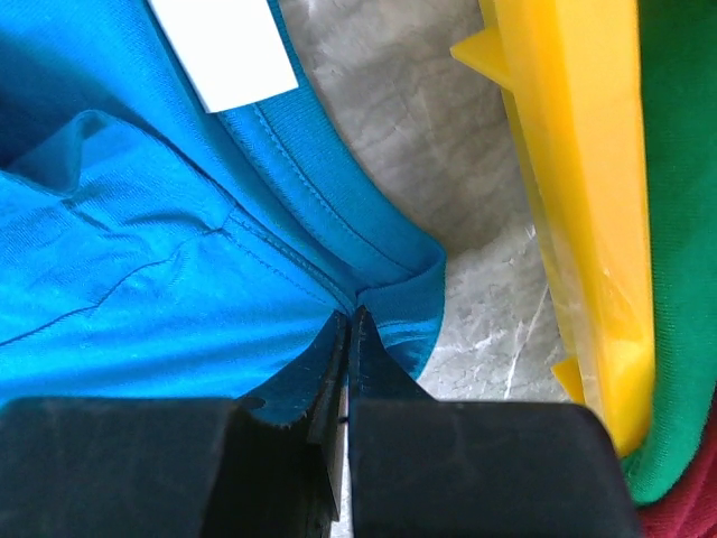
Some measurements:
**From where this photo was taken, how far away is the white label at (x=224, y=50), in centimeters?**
approx. 9.8 cm

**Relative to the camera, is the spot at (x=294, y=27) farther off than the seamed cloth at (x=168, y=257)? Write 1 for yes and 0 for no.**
0

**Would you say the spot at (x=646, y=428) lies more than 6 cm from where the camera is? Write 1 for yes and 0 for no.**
1

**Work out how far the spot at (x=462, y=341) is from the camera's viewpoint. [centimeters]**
approx. 17.0 cm

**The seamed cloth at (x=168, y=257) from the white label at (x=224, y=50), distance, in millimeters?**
approx. 61 mm

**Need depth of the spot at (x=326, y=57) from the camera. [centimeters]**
approx. 10.4 cm

